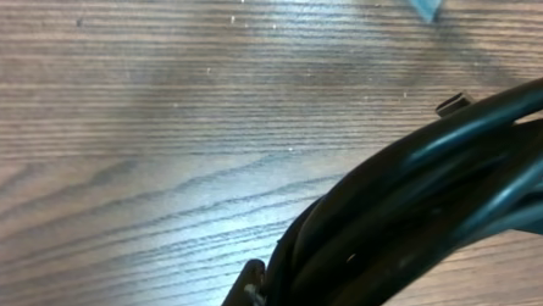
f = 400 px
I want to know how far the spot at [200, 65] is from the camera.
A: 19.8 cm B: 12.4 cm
A
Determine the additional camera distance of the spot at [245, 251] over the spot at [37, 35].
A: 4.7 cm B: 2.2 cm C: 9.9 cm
A
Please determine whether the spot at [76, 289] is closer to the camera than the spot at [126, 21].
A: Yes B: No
B
